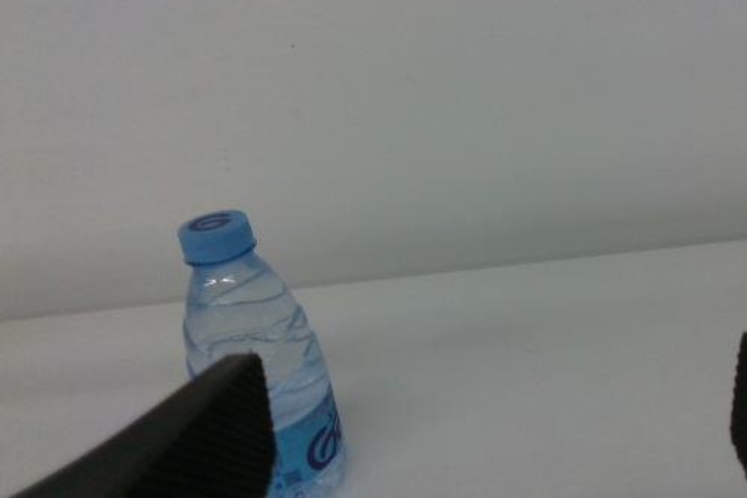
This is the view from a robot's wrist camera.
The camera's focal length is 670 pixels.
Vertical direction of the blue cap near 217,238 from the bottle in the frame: up
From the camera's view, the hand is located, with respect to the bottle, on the right.
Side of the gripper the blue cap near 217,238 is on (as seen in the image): left
